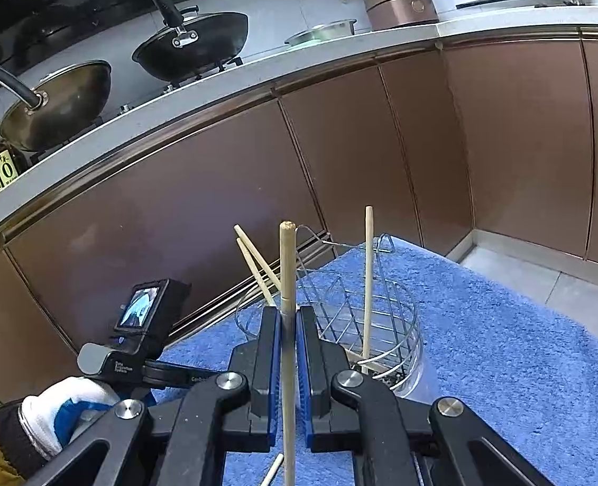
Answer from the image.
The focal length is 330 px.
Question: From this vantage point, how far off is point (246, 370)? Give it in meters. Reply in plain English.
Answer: It's roughly 0.086 metres from the lens.

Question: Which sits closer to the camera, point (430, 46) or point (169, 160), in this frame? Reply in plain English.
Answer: Point (169, 160) is closer.

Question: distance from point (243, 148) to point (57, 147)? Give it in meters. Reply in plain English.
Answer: ~0.496 metres

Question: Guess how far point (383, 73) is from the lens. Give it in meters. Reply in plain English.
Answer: Roughly 0.699 metres from the viewpoint.

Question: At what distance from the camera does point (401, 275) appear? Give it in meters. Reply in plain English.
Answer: Point (401, 275) sits about 0.440 metres away.

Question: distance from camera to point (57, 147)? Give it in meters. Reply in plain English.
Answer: 0.612 metres from the camera.

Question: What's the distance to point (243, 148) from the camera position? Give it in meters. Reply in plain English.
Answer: 0.569 metres from the camera.

